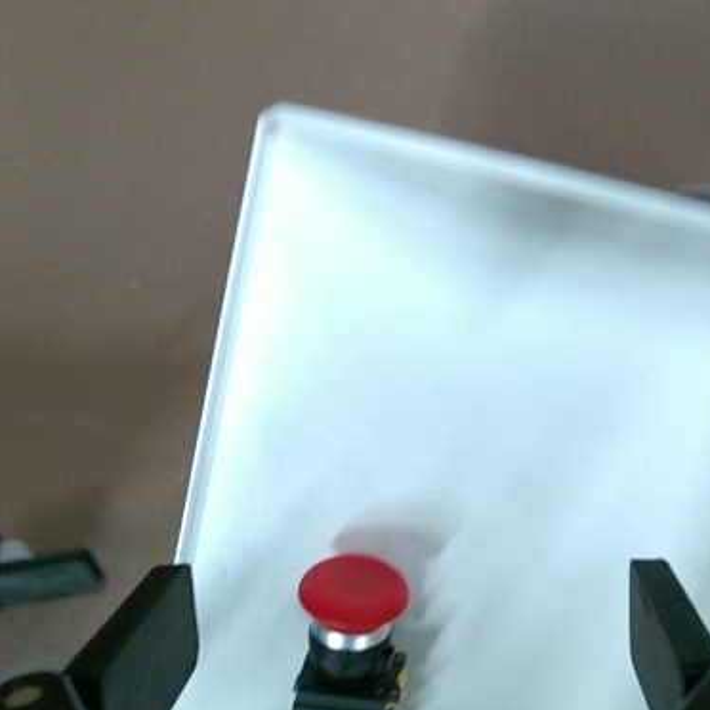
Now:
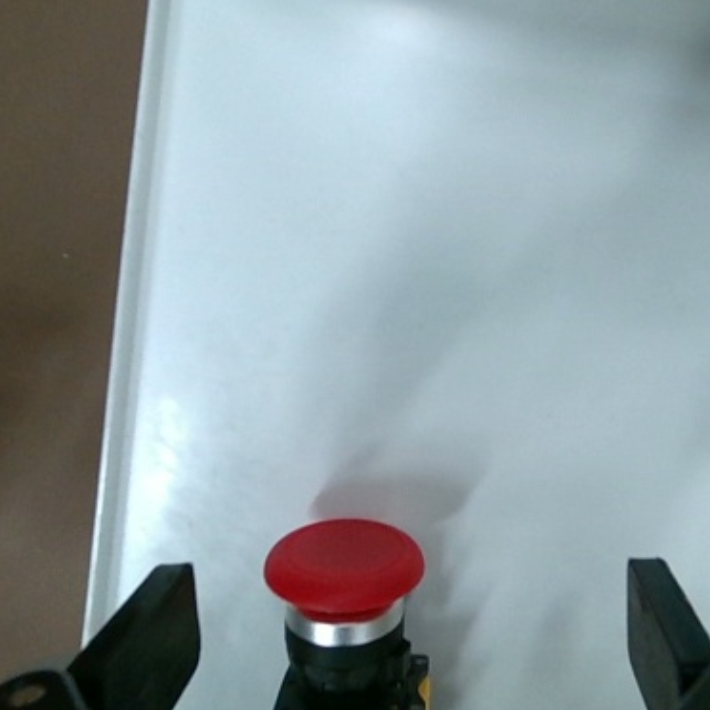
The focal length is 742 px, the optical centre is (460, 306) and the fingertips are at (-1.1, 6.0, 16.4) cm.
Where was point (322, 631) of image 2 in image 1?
[334, 638]
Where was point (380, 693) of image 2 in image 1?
[371, 681]
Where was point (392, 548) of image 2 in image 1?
[388, 581]
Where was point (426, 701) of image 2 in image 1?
[402, 686]
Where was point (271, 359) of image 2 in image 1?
[315, 441]
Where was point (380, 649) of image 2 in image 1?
[374, 653]
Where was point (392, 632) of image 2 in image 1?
[383, 641]
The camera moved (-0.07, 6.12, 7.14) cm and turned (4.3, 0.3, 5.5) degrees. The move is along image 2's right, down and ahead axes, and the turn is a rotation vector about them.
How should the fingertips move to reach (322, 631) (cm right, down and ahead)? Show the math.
Same point in image 1: (334, 638)
Lens distortion: small
With the camera's turn undone = (334, 638) rotated by (-4.3, -0.3, -5.5) degrees = (362, 719)
Shift in y = 719 - 631 = 88 px
Pixels from centre = 719 - 306 = 413 px
Depth = (focal length * move down - pixels from centre * move ahead) / shift = (742 * 6.12 - 413 * 7.14) / 88 = (4541.04 - 2948.82) / 88 = 1592.22 / 88 = 18.1 cm
Right of the camera = (x - centre x) * depth / focal length = (322 - 460) * 18.1 / 742 = -3.4 cm
Down from the camera = (y - centre y) * depth / focal length = (631 - 306) * 18.1 / 742 = 7.9 cm
From the fingertips = (right, down, depth) - fingertips = (-3.4, 7.9, 18.1) - (-1.1, 6.0, 16.4) = (-2.3, 1.9, 1.7) cm
Would the fingertips close on that exact spot? no
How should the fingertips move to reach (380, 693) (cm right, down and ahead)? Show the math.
Same point in image 1: (371, 681)
Lens distortion: small
With the camera's turn undone = (371, 681) rotated by (-4.3, -0.3, -5.5) degrees = (404, 761)
Shift in y = 761 - 693 = 68 px
Pixels from centre = 761 - 306 = 455 px
Depth = (focal length * move down - pixels from centre * move ahead) / shift = (742 * 6.12 - 455 * 7.14) / 68 = (4541.04 - 3248.7) / 68 = 1292.34 / 68 = 19.0 cm
Right of the camera = (x - centre x) * depth / focal length = (380 - 460) * 19.0 / 742 = -2.0 cm
Down from the camera = (y - centre y) * depth / focal length = (693 - 306) * 19.0 / 742 = 9.9 cm
From the fingertips = (right, down, depth) - fingertips = (-2.0, 9.9, 19.0) - (-1.1, 6.0, 16.4) = (-0.9, 3.9, 2.6) cm
Would the fingertips close on that exact spot? no
